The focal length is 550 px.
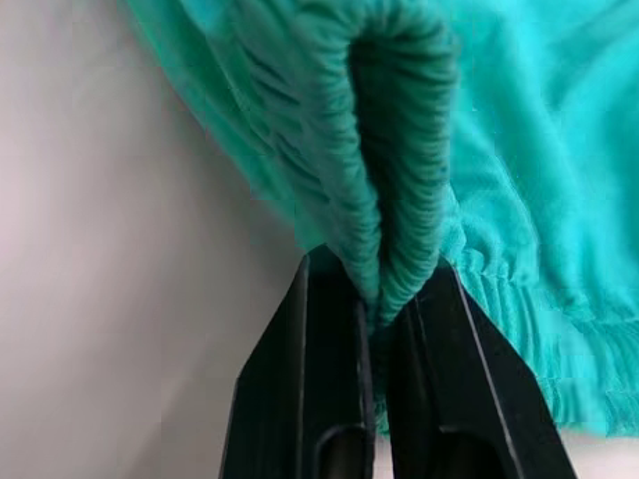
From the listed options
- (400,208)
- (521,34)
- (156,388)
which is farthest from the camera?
(521,34)

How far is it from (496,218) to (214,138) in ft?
0.227

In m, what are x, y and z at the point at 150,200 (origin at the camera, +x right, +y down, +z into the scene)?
(-0.038, -0.009, 0.126)

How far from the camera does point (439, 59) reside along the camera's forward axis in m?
0.055

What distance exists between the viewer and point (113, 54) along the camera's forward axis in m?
0.143

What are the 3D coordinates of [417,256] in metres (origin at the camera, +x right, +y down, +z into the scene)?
(0.012, 0.002, 0.066)

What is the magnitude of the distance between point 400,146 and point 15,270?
91mm

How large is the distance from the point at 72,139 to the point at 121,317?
0.047m

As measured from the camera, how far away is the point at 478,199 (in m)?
0.119

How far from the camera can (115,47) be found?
5.67 inches

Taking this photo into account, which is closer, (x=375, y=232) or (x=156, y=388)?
(x=375, y=232)

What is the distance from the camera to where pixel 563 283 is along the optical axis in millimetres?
117

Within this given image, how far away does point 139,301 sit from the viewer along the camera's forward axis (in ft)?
0.378

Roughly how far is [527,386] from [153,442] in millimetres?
70

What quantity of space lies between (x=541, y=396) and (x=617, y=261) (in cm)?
7.7

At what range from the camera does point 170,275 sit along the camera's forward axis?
119 millimetres

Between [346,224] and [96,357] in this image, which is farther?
[96,357]

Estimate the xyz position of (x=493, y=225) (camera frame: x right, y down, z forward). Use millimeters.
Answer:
(38, -3, 117)

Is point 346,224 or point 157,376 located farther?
point 157,376

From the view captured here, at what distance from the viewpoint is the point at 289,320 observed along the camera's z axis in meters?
0.065

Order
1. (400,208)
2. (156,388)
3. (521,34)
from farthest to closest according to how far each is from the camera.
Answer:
(521,34)
(156,388)
(400,208)

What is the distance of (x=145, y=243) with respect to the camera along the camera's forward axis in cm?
12.1
